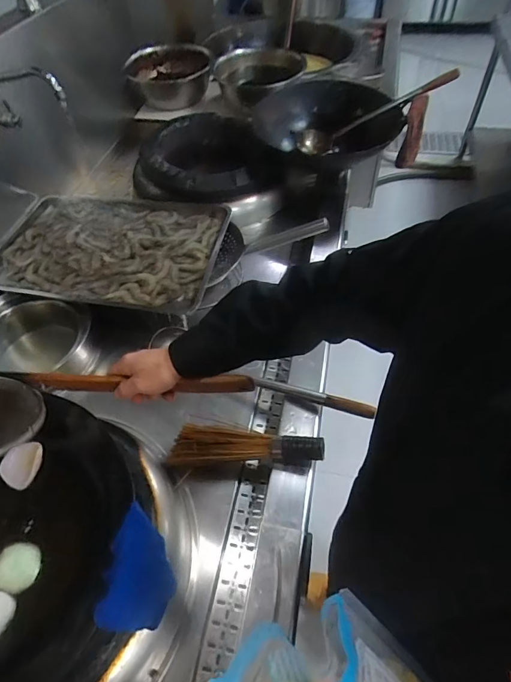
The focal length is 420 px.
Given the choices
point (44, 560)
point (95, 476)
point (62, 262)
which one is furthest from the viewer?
point (62, 262)

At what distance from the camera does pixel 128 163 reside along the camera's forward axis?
1.469 metres

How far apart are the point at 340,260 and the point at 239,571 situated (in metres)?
0.565

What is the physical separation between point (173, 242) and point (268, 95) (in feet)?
2.274

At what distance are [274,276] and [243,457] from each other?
1.854ft

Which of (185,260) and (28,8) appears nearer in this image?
(185,260)

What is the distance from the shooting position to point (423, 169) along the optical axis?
2.516 meters

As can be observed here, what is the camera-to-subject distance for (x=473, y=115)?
227.7 centimetres

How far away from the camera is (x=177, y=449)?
0.785 metres

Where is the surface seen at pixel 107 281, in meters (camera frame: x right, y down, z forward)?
(-0.353, -0.142, 0.995)

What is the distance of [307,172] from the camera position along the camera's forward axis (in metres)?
1.298

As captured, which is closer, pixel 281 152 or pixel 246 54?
pixel 281 152

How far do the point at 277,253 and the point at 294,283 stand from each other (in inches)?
24.17

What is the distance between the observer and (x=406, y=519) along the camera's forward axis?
51.3 centimetres

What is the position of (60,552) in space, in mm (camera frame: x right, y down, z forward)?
(-292, 317, 629)

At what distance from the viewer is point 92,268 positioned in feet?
3.374

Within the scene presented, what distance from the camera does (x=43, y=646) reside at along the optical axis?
0.562m

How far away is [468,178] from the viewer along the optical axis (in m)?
2.431

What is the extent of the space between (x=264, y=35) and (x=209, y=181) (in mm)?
1419

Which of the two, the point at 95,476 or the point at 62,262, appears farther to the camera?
the point at 62,262

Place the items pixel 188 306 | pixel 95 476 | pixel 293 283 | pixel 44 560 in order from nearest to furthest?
pixel 293 283 → pixel 44 560 → pixel 95 476 → pixel 188 306

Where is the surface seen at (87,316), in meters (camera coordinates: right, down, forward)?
(-0.406, -0.059, 1.011)

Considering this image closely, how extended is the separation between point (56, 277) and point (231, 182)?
1.801 ft
